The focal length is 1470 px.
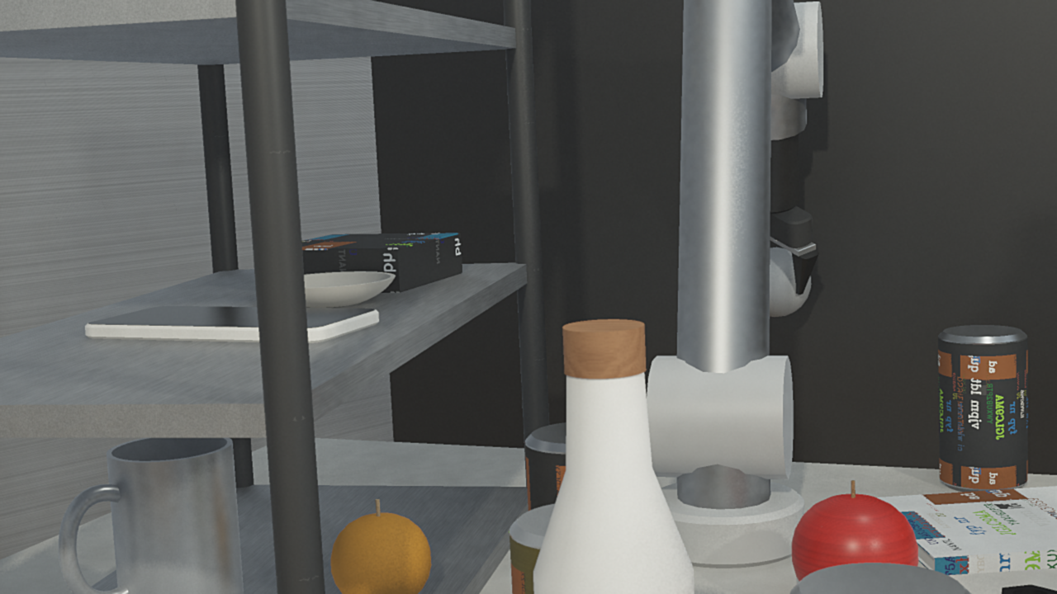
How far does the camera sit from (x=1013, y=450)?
1.120 meters

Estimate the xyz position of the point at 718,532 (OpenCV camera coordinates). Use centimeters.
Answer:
(12.6, 15.6, 97.2)

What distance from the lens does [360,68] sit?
354.1cm

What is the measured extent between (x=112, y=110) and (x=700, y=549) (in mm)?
2394

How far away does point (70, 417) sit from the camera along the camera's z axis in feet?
2.115

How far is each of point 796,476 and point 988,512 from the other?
19.8 cm

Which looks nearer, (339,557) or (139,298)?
(339,557)

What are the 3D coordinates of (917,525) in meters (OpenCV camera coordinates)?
(0.268, 0.157, 1.015)

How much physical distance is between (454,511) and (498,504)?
1.40 inches

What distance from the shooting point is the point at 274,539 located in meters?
0.626

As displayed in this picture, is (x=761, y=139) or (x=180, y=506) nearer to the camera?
(x=180, y=506)

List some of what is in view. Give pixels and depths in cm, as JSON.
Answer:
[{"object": "phone", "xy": [222, 323], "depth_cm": 81.3}, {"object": "bowl", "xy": [343, 292], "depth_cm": 90.4}]

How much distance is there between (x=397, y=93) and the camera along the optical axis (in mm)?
1608

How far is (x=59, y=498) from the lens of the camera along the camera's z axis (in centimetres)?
305.6

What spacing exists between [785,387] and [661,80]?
0.579 metres

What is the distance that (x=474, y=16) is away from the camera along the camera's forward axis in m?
1.562

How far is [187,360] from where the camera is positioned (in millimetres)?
748

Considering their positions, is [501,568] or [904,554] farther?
[501,568]
